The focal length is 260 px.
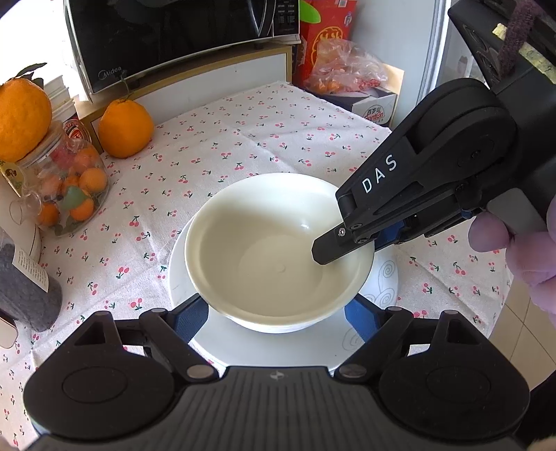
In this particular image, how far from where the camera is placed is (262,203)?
189 millimetres

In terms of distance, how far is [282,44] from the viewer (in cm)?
51.7

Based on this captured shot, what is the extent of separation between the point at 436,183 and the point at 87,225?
359 mm

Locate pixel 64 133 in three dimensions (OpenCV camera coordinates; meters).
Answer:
(-0.269, -0.130, 0.227)

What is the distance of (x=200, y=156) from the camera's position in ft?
1.151

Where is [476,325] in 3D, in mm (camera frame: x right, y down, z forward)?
(198, 89, 186)

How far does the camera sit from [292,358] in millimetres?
150

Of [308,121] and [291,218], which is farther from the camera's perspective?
[308,121]

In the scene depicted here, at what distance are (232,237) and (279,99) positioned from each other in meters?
0.403

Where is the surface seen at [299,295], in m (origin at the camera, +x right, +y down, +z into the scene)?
(0.015, 0.038, 0.162)

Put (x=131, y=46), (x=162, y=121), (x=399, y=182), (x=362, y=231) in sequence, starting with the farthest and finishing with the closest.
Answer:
(x=162, y=121) → (x=131, y=46) → (x=362, y=231) → (x=399, y=182)

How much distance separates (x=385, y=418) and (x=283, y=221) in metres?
0.159

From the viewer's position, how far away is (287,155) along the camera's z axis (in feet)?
1.131

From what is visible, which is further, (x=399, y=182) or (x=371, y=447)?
(x=399, y=182)

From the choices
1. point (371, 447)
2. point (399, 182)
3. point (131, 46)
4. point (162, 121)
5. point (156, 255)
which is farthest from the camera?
point (162, 121)

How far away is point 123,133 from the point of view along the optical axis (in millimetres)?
320

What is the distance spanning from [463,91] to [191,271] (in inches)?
5.92

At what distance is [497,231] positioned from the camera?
88 mm

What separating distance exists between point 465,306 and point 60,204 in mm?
475

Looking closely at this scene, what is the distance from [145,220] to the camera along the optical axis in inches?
10.81

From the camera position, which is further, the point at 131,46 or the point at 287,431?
the point at 131,46

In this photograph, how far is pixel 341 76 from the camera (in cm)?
62.2

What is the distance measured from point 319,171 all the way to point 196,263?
0.741 ft
